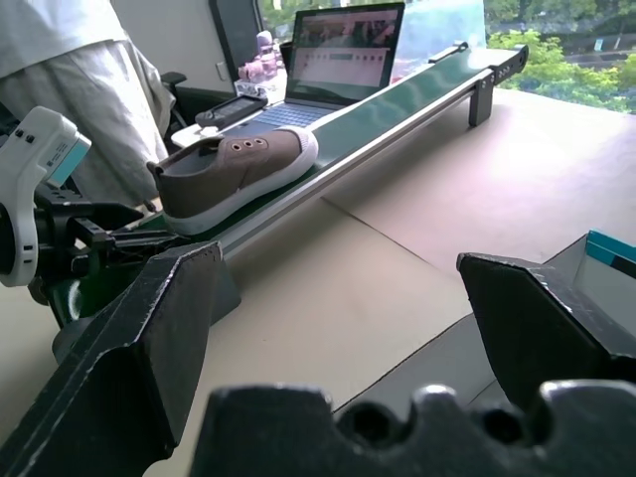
Of the pair pixel 612,435 and pixel 173,231, the one farther out is pixel 173,231.
Of the pair pixel 422,244 and pixel 354,59, the one farther out is pixel 354,59.
The depth of the shoe seen at 234,169 is 334 mm.
